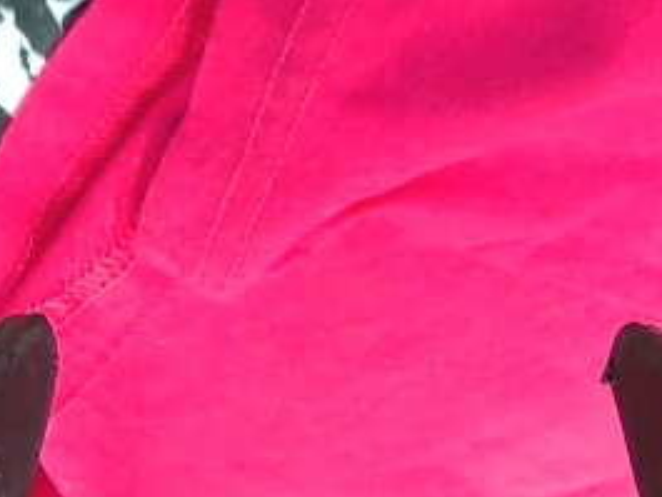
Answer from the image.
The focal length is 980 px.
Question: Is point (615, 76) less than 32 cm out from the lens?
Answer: Yes

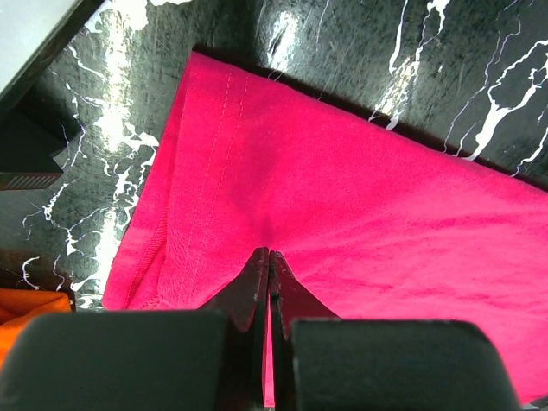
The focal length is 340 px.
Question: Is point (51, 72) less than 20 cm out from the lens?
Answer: Yes

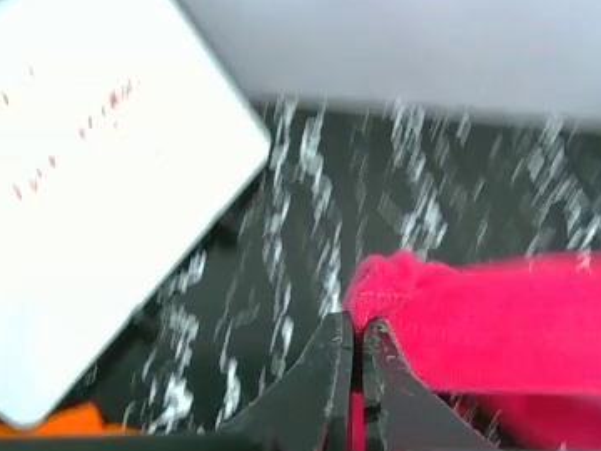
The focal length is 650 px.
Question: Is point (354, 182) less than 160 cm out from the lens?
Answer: Yes

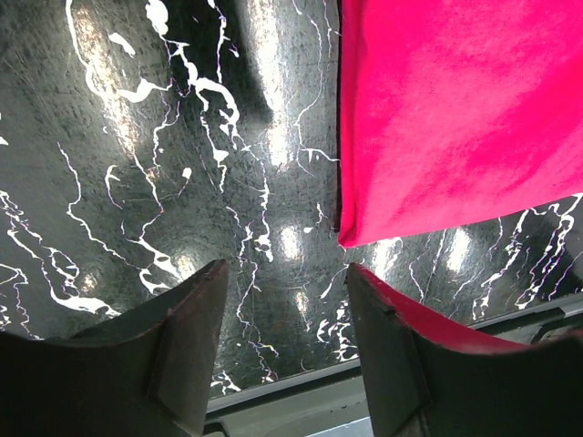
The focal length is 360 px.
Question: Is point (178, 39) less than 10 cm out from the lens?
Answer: No

